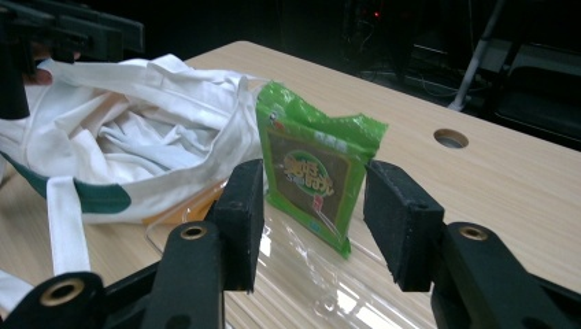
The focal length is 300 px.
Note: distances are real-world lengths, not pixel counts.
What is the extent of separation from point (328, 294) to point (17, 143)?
38.8 cm

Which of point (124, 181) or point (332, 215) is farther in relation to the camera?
point (124, 181)

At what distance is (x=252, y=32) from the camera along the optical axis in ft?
5.23

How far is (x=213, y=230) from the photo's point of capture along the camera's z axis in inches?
2.81

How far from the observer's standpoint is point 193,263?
0.06 metres

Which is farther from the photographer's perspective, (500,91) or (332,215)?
(500,91)

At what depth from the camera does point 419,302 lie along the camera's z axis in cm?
26.8

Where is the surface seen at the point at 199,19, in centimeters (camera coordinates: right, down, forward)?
(-39.5, -62.9, 129.2)

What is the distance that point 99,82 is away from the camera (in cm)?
42.0

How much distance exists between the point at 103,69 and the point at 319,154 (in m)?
0.35

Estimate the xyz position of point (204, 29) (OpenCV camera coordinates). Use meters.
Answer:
(-0.383, -0.607, 1.337)

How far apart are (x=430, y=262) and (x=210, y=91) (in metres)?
0.38

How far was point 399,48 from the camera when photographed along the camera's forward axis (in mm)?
1623

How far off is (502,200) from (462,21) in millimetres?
1667

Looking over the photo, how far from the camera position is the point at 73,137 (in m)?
0.39

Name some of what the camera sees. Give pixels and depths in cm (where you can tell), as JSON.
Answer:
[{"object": "clear tray", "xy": [302, 281]}, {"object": "green packet", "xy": [317, 167], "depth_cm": 25.3}]

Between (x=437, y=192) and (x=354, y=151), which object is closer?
(x=354, y=151)

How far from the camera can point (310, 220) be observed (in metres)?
0.30
